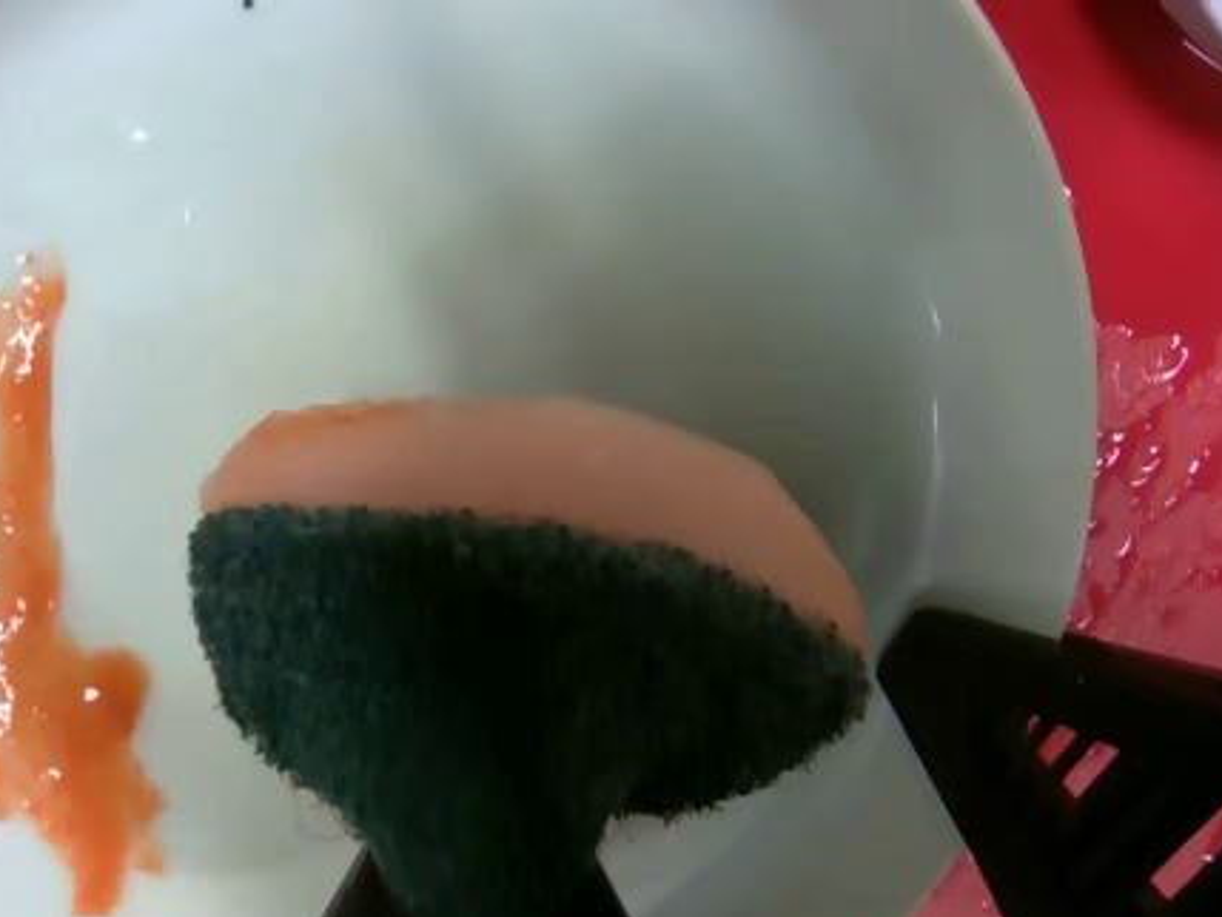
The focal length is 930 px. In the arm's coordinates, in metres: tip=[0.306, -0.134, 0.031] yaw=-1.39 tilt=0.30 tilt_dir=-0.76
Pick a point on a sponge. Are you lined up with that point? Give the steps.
Sponge: pixel (525, 670)
Spot straight below the gripper: (407, 669)
Error right in the picture ≈ -0.002 m
Error up in the picture ≈ 0.029 m
Picture right, in the arm's axes = (cos(yaw), sin(yaw)) = (cos(-1.39), sin(-1.39)) = (0.180, -0.984)
Picture up, in the arm's axes = (-sin(yaw), cos(yaw)) = (0.984, 0.180)
Move = error right · picture right + error up · picture up = -0.002 · (0.180, -0.984) + 0.029 · (0.984, 0.180) = (0.028, 0.007) m
Target = tip + move = (0.306, -0.134) + (0.028, 0.007) = (0.334, -0.127) m
Length of the move = √(0.028² + 0.007²) = 0.029 m
Lined up (within 0.02 m)? 0.029 ≥ 0.02, so no
